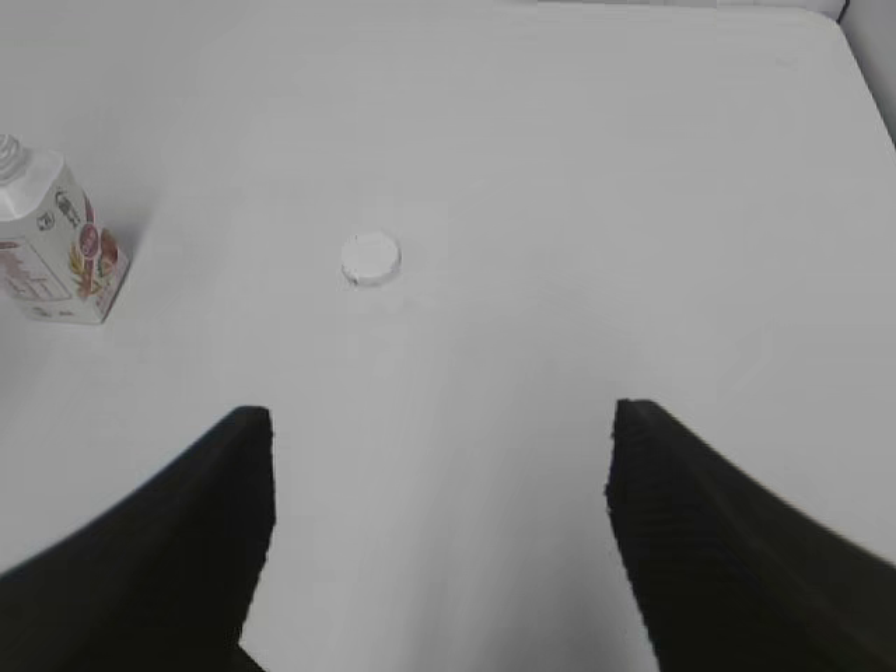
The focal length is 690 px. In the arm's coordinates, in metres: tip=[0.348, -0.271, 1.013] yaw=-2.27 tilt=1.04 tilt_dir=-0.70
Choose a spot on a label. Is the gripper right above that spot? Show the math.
Label: at (30, 280)
Spot straight below the gripper: (444, 664)
Gap right in the picture ≈ -0.224 m
Gap up in the picture ≈ 0.190 m
Picture right, in the arm's axes = (cos(yaw), sin(yaw)) = (cos(-2.27), sin(-2.27)) = (-0.644, -0.765)
Picture up, in the arm's axes = (-sin(yaw), cos(yaw)) = (0.765, -0.644)
Move = gap right × picture right + gap up × picture up = -0.224 × (-0.644, -0.765) + 0.190 × (0.765, -0.644) = (0.290, 0.049) m
Target = tip + move = (0.348, -0.271) + (0.290, 0.049) = (0.638, -0.222) m
Length of the move = √(0.290² + 0.049²) = 0.294 m
Lined up (within 0.02 m)? 0.294 ≥ 0.02, so no
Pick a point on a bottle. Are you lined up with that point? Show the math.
Bottle: at (63, 265)
Spot straight below the gripper: (444, 664)
Gap right in the picture ≈ -0.203 m
Gap up in the picture ≈ 0.193 m
Picture right, in the arm's axes = (cos(yaw), sin(yaw)) = (cos(-2.27), sin(-2.27)) = (-0.644, -0.765)
Picture up, in the arm's axes = (-sin(yaw), cos(yaw)) = (0.765, -0.644)
Move = gap right × picture right + gap up × picture up = -0.203 × (-0.644, -0.765) + 0.193 × (0.765, -0.644) = (0.278, 0.031) m
Target = tip + move = (0.348, -0.271) + (0.278, 0.031) = (0.626, -0.240) m
Length of the move = √(0.278² + 0.031²) = 0.280 m
Lined up (within 0.02 m)? 0.280 ≥ 0.02, so no
